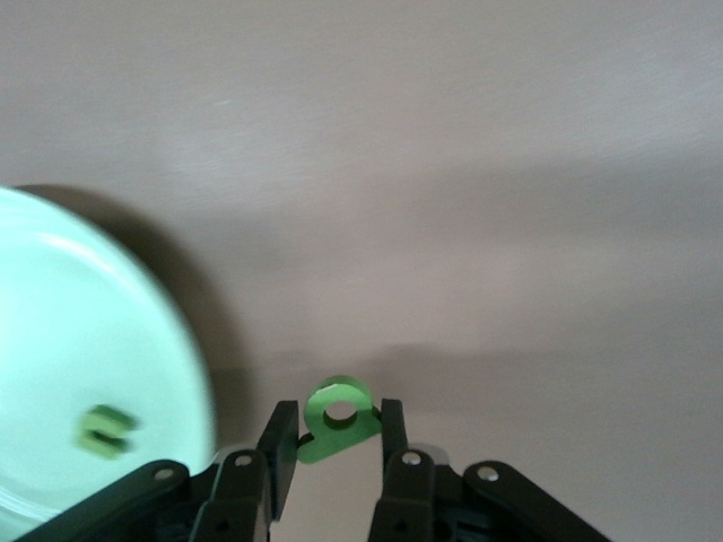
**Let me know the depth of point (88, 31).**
About 180 millimetres from the camera.

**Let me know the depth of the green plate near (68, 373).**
About 214 millimetres from the camera.

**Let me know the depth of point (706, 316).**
About 174 millimetres from the camera.

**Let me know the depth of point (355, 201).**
About 181 millimetres from the camera.

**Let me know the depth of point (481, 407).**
About 194 millimetres from the camera.

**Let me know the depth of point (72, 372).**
About 213 millimetres from the camera.

